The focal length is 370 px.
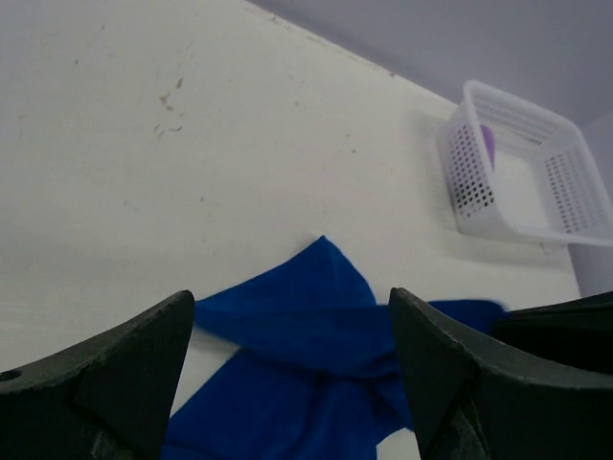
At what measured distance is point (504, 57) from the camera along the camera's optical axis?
672mm

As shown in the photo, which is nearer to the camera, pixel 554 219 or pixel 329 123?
pixel 329 123

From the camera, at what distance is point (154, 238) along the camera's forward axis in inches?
14.82

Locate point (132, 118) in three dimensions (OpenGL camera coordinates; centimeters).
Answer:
(-19.9, 12.7, -40.9)

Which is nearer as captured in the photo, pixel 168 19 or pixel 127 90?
pixel 127 90

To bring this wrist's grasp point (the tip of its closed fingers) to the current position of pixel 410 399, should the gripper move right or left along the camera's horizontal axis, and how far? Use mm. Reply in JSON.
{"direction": "right", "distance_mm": 39}

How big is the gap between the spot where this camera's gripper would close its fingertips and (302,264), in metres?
0.29

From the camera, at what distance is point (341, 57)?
0.62 meters

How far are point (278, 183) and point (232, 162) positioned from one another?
6.2 cm

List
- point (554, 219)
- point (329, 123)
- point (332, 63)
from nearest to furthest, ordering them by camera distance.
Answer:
point (329, 123)
point (332, 63)
point (554, 219)

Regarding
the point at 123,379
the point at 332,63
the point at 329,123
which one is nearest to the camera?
the point at 123,379

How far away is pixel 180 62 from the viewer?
463 millimetres

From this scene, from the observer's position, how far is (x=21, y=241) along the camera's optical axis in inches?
12.64

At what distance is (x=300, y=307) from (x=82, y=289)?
0.687ft

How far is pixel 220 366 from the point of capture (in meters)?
0.36

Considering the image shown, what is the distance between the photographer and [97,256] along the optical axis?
1.134 ft

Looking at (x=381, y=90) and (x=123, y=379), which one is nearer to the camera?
(x=123, y=379)

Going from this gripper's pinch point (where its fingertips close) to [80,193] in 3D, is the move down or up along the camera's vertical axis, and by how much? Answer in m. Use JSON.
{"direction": "up", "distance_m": 0.063}

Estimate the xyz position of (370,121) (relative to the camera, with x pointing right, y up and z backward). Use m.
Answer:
(0.092, 0.179, -0.598)

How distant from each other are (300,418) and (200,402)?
0.10 meters

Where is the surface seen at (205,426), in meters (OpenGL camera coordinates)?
(-0.094, -0.170, -0.325)

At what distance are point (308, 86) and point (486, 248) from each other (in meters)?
0.39

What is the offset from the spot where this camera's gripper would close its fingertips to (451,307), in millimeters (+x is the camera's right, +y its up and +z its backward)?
(102, -26, -104)

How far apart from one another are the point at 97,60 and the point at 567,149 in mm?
828

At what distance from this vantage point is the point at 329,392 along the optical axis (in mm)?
391

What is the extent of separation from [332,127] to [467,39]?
31.0 cm

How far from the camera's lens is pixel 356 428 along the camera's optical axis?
388mm
